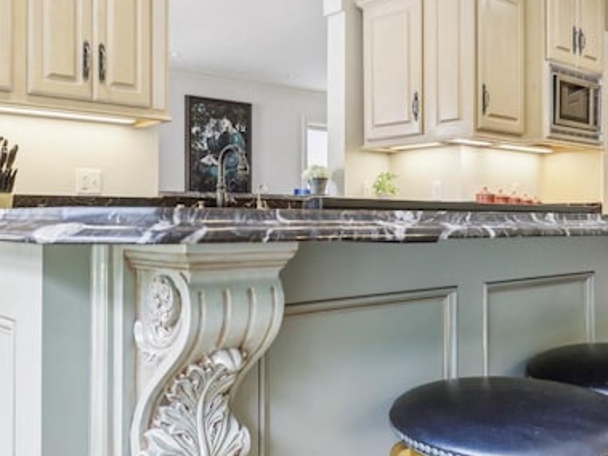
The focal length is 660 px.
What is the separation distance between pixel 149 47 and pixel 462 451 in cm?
262

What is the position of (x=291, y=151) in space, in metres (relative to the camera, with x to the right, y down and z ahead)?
(-0.17, -1.03, 8.91)

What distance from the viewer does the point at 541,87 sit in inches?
158

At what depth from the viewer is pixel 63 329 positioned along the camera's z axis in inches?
31.6

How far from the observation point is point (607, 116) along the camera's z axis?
4383 millimetres

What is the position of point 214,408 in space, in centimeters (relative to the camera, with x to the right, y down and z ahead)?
(-11, 22, 81)

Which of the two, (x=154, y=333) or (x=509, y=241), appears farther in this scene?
(x=509, y=241)

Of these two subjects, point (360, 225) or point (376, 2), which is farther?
point (376, 2)

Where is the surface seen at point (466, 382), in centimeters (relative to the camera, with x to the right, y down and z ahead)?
(26, 25, 105)

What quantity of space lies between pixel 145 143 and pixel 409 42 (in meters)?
1.86

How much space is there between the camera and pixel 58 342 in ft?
2.63

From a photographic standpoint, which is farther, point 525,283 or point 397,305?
point 525,283

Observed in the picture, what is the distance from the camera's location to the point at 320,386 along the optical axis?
1.03m

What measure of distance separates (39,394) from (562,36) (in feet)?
13.3

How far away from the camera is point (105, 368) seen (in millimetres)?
804

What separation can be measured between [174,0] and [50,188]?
2749mm

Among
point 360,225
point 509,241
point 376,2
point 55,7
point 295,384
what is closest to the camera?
point 360,225

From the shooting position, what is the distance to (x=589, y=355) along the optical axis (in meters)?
1.27

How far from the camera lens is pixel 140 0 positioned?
2995mm

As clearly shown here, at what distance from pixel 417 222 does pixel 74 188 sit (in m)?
2.55

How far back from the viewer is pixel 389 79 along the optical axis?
427cm

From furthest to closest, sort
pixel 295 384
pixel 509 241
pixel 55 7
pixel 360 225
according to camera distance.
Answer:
pixel 55 7 → pixel 509 241 → pixel 295 384 → pixel 360 225

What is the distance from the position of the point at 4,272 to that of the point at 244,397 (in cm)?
37
